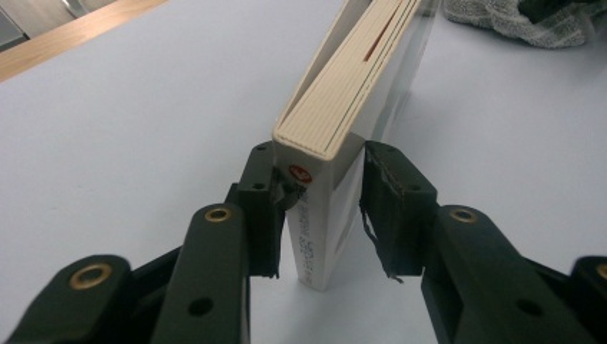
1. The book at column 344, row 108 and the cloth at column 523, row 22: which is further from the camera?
The farther one is the cloth.
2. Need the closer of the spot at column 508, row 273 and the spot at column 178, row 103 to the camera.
The spot at column 508, row 273 sits closer.
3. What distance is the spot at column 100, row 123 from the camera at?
Somewhere near 248 mm.
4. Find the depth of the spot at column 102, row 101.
263 mm.
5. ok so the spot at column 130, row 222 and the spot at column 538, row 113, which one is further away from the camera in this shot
the spot at column 538, row 113
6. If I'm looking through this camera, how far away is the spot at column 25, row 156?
232 mm or so.
